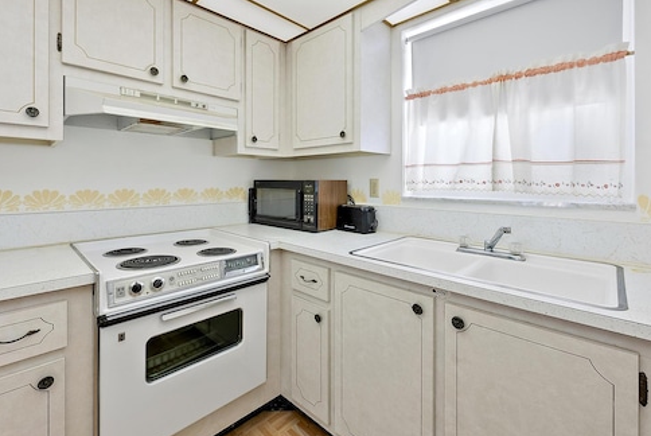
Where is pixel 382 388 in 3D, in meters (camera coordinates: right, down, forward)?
(0.22, 0.66, 1.34)

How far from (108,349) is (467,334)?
124 cm

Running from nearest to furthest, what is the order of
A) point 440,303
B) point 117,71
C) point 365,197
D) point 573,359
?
point 573,359 → point 440,303 → point 117,71 → point 365,197

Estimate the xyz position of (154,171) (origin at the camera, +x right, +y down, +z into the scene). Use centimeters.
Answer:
(-103, -29, 185)

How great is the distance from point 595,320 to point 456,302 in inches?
14.1

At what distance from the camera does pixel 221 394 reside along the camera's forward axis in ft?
4.96

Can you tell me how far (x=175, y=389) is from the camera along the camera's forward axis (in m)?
1.35

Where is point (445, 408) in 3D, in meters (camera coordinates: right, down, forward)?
(0.40, 0.64, 1.16)

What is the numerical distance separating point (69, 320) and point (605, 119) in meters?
2.14

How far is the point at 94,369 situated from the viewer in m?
1.17

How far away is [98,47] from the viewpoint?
4.34 feet

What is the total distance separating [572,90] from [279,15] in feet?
4.94

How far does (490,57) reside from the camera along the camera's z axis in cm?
156

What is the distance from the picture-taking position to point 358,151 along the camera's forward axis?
70.2 inches

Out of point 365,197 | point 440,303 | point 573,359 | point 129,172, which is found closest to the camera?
point 573,359

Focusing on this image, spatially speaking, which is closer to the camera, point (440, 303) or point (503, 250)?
point (440, 303)

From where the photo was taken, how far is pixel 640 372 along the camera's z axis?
812mm

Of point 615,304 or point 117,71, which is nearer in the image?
point 615,304

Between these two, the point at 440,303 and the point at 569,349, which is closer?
the point at 569,349

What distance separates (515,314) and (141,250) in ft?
5.23

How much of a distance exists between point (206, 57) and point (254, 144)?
0.55 meters

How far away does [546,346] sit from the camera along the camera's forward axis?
0.93m

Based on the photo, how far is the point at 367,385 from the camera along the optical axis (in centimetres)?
140
